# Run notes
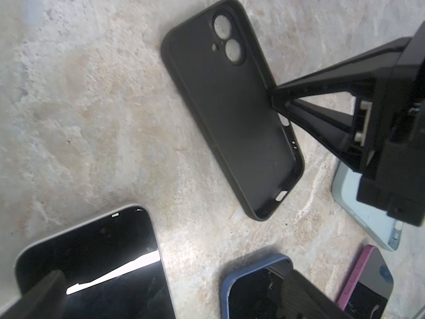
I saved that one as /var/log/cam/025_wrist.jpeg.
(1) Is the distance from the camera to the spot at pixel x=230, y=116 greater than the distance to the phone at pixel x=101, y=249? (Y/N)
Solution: Y
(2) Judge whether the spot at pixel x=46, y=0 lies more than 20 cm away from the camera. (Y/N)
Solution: N
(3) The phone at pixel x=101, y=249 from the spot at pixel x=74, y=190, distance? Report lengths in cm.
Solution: 3.3 cm
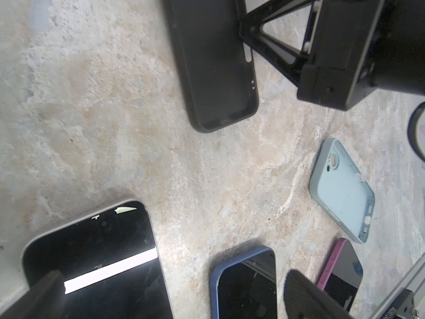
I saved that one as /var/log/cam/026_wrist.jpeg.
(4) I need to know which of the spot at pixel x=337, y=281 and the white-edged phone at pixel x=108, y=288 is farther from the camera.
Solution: The spot at pixel x=337, y=281
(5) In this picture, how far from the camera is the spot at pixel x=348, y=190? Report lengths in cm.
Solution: 34.3 cm
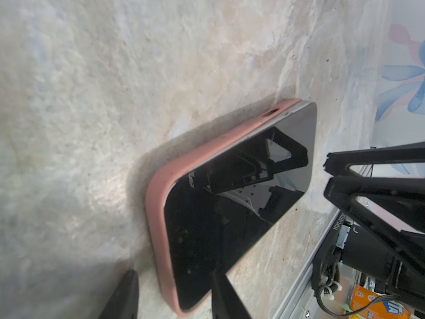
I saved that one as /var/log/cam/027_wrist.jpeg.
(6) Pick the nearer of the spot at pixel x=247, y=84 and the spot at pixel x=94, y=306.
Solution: The spot at pixel x=94, y=306
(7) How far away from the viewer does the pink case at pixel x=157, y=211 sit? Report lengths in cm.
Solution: 8.3 cm
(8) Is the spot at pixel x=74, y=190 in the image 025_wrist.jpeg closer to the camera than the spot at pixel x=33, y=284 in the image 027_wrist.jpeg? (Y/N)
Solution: N
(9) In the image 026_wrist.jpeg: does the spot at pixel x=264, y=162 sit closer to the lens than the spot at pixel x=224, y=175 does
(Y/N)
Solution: N
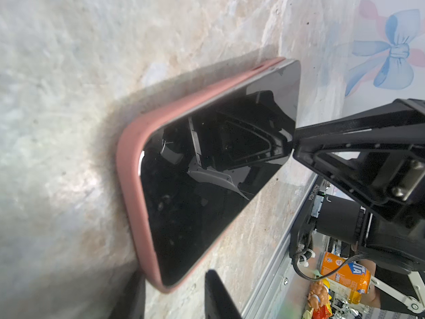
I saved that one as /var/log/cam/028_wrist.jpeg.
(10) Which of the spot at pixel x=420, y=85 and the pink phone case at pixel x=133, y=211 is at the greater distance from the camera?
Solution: The spot at pixel x=420, y=85
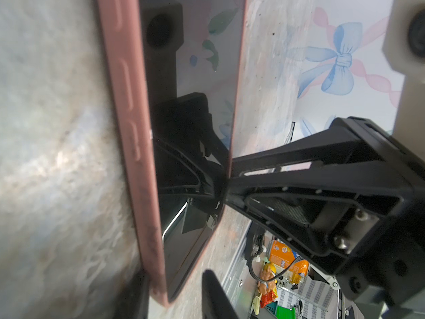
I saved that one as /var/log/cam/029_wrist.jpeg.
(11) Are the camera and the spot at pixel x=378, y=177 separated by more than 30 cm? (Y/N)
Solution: N
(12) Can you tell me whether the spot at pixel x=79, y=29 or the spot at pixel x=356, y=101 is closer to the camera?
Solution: The spot at pixel x=79, y=29
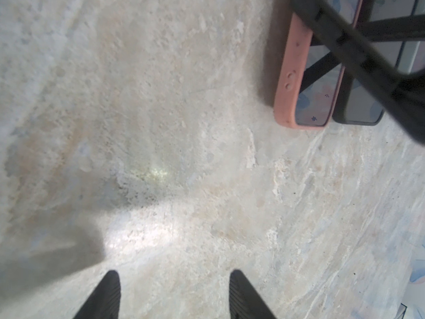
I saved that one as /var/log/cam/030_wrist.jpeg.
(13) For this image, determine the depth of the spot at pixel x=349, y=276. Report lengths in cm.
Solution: 32.8 cm
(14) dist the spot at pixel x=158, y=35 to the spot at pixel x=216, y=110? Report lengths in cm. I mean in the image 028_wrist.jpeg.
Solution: 3.6 cm
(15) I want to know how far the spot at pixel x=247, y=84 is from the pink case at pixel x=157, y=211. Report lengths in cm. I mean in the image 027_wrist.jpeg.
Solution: 8.0 cm
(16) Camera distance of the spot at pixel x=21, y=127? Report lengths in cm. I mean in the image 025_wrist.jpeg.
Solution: 9.9 cm
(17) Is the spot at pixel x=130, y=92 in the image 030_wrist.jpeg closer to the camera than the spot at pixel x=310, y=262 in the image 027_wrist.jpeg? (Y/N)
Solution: Y
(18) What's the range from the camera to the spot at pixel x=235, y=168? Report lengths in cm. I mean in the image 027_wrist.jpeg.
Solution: 11.0 cm
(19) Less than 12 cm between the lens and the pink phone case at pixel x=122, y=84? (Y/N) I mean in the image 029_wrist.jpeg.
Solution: Y
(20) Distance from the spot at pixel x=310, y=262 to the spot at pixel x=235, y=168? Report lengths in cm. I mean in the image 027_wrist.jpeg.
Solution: 26.6 cm
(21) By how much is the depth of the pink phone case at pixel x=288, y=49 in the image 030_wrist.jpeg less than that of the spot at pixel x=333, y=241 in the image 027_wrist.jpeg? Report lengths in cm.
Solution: 24.3 cm
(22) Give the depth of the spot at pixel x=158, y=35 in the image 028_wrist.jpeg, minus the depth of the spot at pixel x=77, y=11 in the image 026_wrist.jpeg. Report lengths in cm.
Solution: -3.8 cm
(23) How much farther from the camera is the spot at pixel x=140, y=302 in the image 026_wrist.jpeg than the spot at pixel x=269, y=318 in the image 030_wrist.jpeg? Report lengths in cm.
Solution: 6.7 cm
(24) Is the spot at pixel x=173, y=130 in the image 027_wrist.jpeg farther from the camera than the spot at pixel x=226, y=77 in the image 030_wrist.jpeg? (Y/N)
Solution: N
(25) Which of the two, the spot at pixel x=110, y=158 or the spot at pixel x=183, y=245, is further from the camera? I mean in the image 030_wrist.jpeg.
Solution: The spot at pixel x=183, y=245
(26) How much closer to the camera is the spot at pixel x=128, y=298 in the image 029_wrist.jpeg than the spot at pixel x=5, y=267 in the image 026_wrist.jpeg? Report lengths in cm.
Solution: 2.7 cm
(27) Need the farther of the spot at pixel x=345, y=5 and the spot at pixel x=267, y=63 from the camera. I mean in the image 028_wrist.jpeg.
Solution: The spot at pixel x=345, y=5
